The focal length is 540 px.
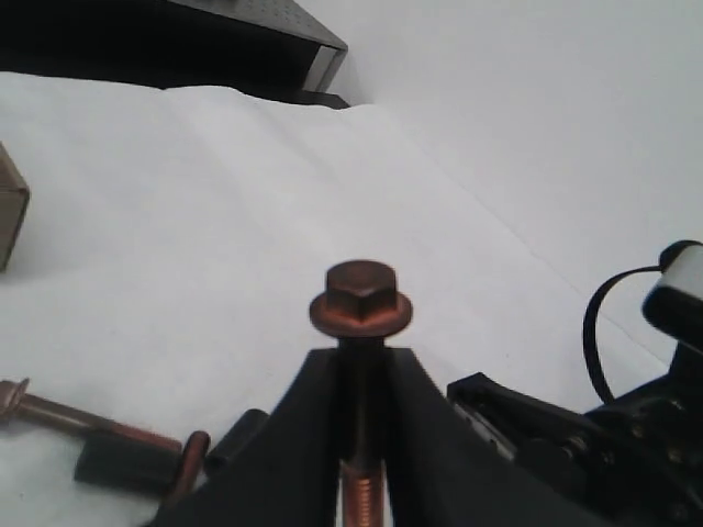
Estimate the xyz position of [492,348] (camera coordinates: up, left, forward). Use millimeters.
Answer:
(-91, -118, 455)

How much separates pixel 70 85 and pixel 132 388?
0.280 meters

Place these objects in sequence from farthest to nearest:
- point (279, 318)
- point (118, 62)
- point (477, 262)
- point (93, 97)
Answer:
point (477, 262), point (118, 62), point (93, 97), point (279, 318)

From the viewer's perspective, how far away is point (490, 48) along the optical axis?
70.5cm

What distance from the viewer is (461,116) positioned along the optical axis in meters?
0.740

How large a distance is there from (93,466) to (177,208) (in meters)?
0.200

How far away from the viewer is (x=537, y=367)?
1.555 ft

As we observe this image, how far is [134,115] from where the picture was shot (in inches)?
17.21

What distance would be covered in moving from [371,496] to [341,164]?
0.503 meters

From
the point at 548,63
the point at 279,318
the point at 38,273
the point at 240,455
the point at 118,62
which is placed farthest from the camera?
the point at 548,63

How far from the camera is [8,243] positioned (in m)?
0.247

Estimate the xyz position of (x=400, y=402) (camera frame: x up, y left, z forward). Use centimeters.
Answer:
(-2.7, -0.8, 9.1)

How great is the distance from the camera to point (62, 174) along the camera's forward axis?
33.7cm

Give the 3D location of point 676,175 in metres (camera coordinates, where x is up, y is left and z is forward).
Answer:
(0.073, -0.363, 0.615)

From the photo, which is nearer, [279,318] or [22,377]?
[22,377]

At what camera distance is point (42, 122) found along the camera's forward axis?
36.6 centimetres

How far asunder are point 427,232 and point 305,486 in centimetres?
51.5

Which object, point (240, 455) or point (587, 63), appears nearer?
point (240, 455)

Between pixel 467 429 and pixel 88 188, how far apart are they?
321 mm

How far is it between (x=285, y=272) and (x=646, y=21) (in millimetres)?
511

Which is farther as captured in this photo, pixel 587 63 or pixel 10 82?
pixel 587 63

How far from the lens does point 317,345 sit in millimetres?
341

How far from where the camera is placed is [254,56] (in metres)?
0.668
